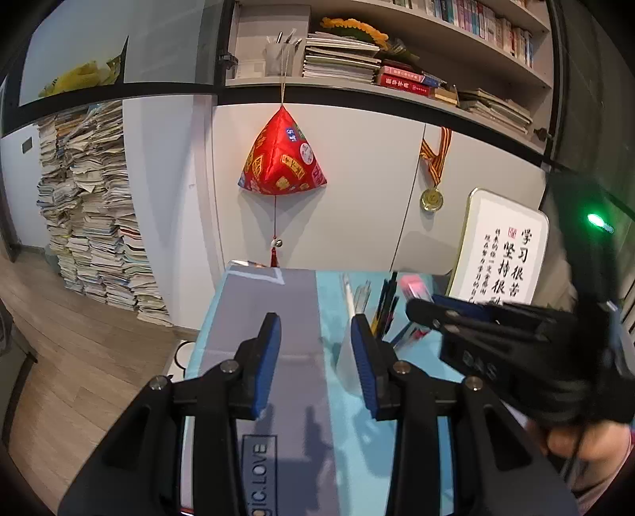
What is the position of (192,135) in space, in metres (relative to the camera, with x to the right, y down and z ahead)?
(-0.286, -0.280, 0.444)

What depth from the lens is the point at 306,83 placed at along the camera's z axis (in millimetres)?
456

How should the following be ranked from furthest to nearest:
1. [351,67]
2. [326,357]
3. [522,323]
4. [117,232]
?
1. [117,232]
2. [351,67]
3. [326,357]
4. [522,323]

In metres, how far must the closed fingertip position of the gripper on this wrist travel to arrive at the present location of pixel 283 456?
0.190

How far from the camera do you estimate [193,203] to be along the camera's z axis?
21.23 inches

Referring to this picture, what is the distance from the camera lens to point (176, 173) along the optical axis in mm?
491

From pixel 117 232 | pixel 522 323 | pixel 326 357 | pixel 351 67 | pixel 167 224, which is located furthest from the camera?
pixel 117 232

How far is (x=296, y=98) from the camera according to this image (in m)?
0.477

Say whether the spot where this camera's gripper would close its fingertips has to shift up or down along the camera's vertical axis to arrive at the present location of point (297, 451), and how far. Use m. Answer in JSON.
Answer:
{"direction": "down", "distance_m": 0.172}

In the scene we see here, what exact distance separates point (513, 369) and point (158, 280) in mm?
867

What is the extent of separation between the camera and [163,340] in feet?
2.688

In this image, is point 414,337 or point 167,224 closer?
point 414,337

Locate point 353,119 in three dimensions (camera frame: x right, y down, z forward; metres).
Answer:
(0.078, -0.322, 0.491)

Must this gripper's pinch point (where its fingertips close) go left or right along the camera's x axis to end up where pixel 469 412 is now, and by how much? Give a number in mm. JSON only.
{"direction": "right", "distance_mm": 46}

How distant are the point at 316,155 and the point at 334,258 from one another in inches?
11.90

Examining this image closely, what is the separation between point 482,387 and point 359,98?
59.5 cm

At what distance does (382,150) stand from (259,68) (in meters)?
0.389

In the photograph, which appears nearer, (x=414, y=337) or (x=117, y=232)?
(x=414, y=337)

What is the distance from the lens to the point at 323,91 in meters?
0.471

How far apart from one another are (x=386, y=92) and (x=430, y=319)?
54.1 centimetres

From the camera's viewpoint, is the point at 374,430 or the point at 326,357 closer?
the point at 374,430

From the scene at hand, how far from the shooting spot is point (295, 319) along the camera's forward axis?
1.198ft

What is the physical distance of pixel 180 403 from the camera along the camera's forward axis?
0.204 feet

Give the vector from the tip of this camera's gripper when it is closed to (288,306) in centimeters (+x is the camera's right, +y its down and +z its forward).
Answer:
(-4.9, 4.2, 25.5)

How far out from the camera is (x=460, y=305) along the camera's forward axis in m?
0.159

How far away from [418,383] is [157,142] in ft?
2.121

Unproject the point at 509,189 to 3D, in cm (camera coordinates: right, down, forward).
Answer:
(59.5, -21.7, 56.6)
